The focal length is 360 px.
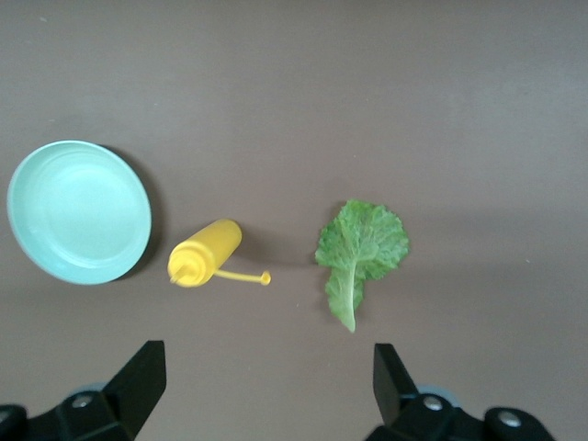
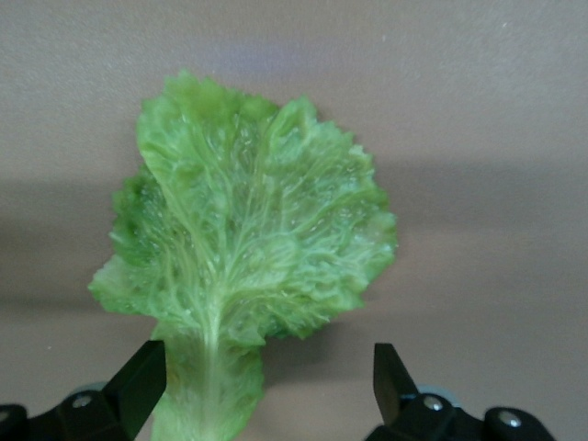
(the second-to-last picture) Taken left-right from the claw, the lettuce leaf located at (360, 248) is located 9.8 centimeters right.
